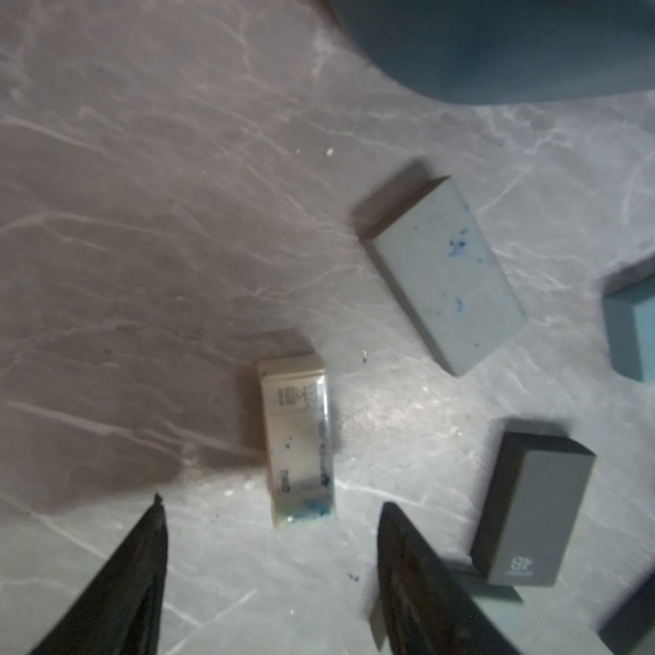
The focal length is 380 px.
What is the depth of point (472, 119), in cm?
10.0
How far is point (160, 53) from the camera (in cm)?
8.8
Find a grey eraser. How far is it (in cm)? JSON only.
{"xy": [545, 465], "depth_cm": 11.3}
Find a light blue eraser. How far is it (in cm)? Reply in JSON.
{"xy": [436, 260], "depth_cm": 9.6}
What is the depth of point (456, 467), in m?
0.121
